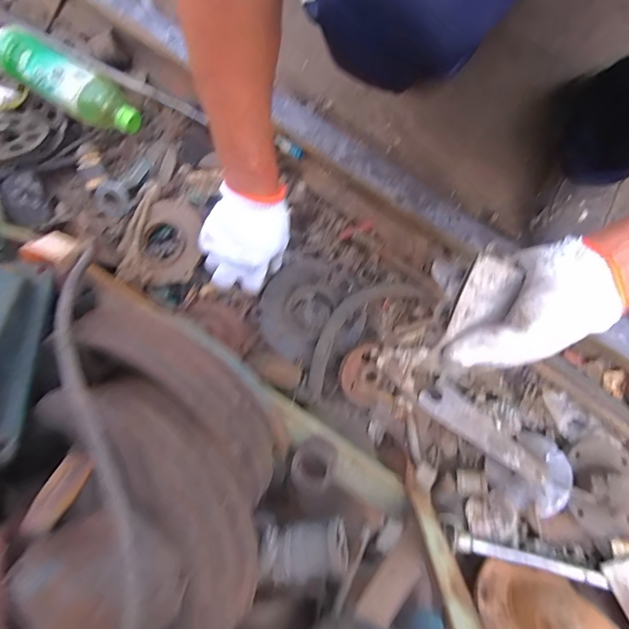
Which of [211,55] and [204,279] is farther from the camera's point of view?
[204,279]

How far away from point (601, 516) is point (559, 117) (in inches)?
20.14

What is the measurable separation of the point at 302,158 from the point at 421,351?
31.3 cm

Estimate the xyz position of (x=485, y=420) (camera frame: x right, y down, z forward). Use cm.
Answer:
(21.7, 13.5, 52.0)

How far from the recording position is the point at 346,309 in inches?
21.32

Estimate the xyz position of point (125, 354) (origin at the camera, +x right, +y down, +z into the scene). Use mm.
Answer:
(-138, 29, 299)

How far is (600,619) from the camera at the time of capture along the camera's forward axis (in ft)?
1.331

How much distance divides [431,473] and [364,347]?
0.177 meters

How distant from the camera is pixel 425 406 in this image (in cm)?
54.3

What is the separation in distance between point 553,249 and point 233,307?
0.391 meters

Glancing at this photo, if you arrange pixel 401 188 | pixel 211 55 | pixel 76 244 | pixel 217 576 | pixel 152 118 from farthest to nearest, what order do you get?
pixel 152 118 → pixel 401 188 → pixel 76 244 → pixel 211 55 → pixel 217 576

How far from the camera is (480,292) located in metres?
0.334

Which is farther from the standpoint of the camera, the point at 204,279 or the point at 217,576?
the point at 204,279

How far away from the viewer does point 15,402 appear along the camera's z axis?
0.298 m

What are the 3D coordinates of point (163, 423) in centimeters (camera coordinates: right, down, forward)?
(-11.3, 8.1, 30.6)

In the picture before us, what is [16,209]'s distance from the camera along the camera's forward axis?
0.541 m

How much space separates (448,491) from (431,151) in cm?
46.9

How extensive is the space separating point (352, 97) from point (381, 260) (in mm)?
259

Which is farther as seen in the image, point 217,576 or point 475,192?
point 475,192

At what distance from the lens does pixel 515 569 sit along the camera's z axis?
472 mm

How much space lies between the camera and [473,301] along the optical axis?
335 millimetres

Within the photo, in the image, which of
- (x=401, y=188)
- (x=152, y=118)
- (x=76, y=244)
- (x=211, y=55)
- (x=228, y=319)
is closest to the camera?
(x=211, y=55)

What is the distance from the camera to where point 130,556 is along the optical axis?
205 mm
